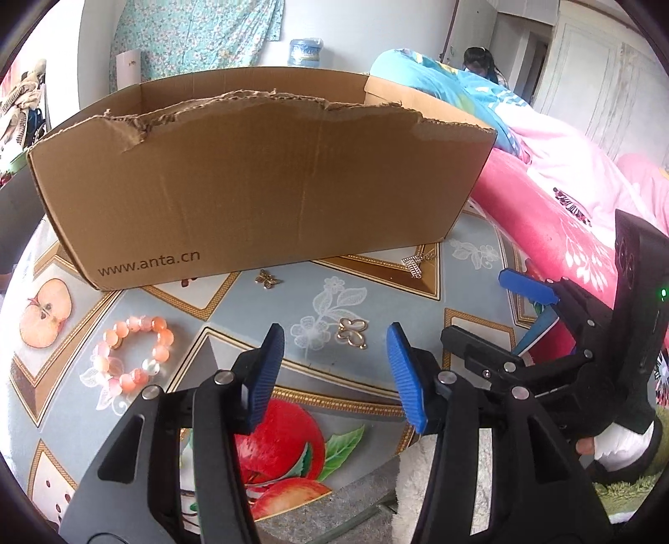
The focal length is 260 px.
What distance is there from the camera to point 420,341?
14.8 centimetres

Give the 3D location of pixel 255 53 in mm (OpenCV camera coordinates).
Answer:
(-610, -1608, 1371)

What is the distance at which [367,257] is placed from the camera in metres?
0.193

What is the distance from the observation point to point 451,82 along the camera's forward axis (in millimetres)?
414

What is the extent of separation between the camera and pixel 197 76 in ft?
0.666

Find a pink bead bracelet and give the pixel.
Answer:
(133, 356)

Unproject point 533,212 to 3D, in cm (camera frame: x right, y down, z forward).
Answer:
(27.8, -7.6, 27.8)

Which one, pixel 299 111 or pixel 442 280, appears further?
pixel 442 280

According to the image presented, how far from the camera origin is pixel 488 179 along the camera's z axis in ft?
1.068

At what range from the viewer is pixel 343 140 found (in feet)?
0.385

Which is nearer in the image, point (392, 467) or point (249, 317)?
point (392, 467)

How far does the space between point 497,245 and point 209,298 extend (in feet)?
0.877

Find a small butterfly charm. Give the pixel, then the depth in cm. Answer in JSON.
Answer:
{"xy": [264, 279], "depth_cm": 16.2}

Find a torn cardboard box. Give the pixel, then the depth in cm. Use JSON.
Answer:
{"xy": [250, 188], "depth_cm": 12.0}

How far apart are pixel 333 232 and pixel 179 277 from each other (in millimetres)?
107

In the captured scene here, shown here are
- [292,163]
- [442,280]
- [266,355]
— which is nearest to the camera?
[266,355]

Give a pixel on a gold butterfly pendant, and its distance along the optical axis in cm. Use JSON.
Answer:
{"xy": [352, 333], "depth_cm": 14.6}

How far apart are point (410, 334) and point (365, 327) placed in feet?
0.097

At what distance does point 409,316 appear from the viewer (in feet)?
0.529

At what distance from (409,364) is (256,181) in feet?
0.354

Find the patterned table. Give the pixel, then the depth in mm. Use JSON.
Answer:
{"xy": [376, 293], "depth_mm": 170}

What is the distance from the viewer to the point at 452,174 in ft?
0.528
